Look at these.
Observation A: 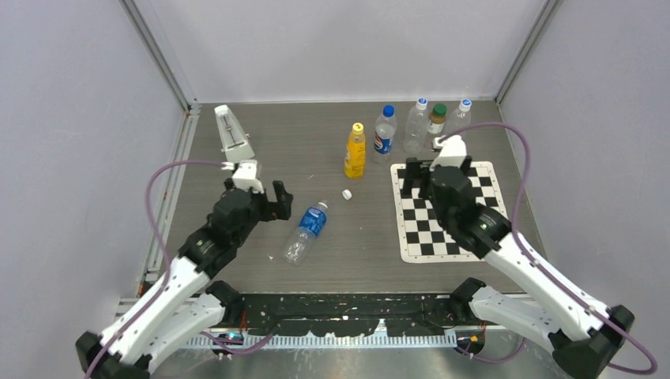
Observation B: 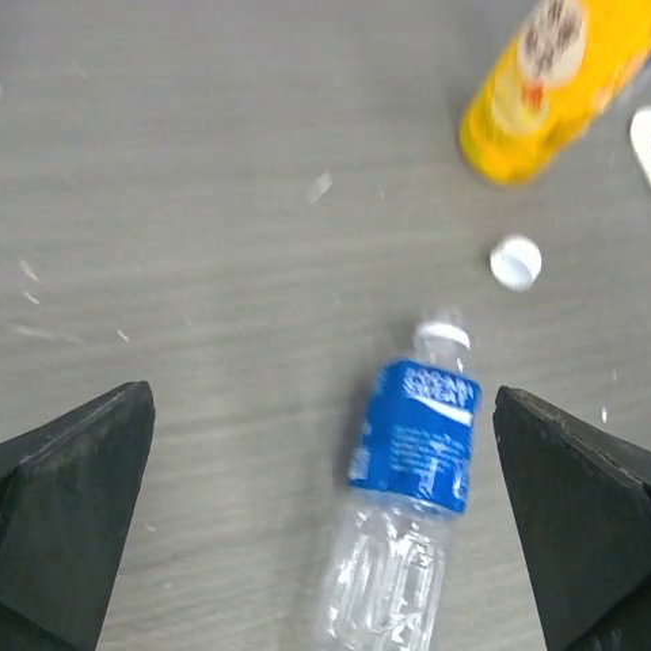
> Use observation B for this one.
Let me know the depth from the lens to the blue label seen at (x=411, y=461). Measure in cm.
29 cm
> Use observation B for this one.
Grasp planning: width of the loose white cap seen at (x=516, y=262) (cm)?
4 cm
